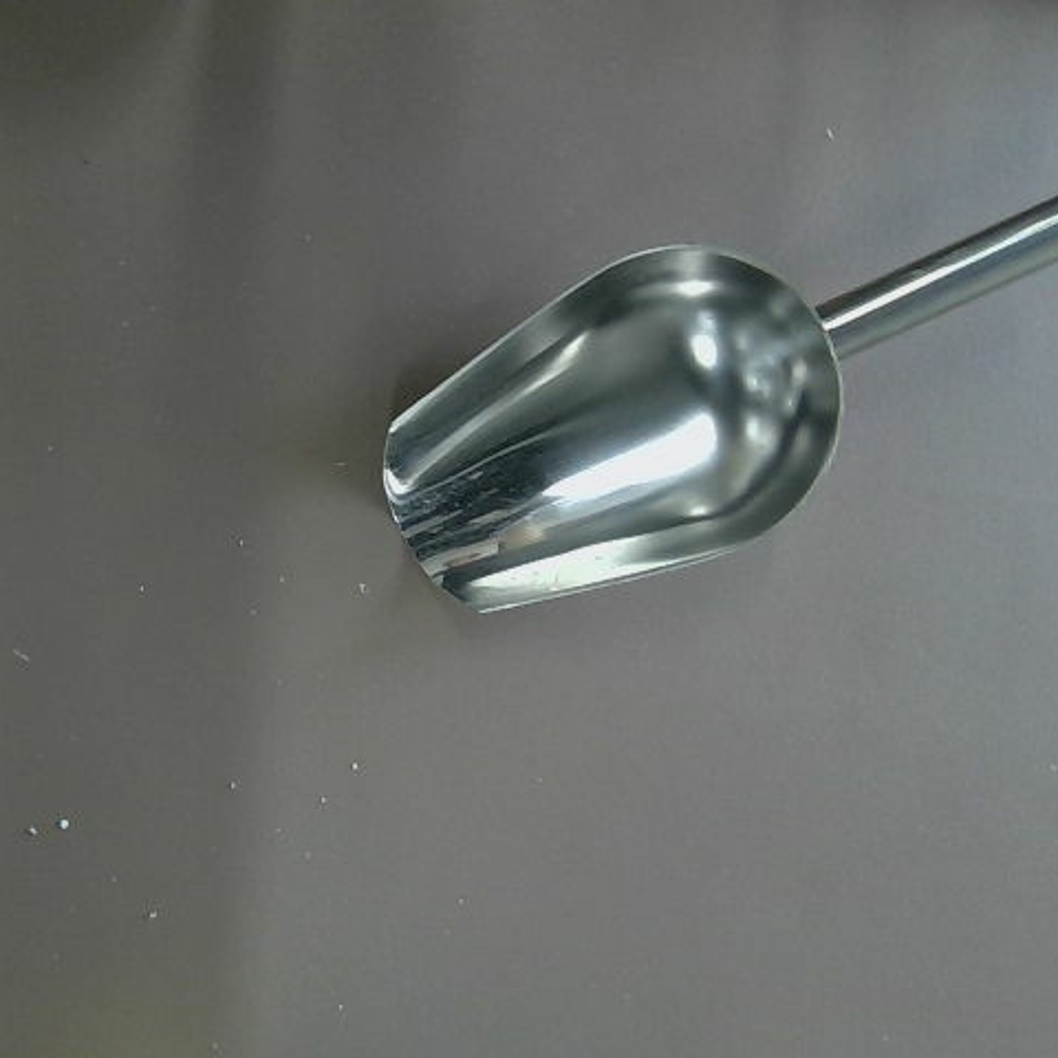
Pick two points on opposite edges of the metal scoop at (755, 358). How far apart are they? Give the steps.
Real span ≈ 8.1 cm
Edge pixels: (680, 245), (825, 463)
Apparent span = √((825 - 680)² + (463 - 245)²) = 262 px
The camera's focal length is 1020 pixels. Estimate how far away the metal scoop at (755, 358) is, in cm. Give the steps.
Depth = focal length × real span / apparent span = 1020 × 8.1 / 262 = 31.5 cm
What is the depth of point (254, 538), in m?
0.350
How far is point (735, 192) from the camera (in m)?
0.351
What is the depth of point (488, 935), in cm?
36.1
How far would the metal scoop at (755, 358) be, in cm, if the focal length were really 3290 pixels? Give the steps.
Depth = focal length × real span / apparent span = 3290 × 8.1 / 262 = 101.7 cm
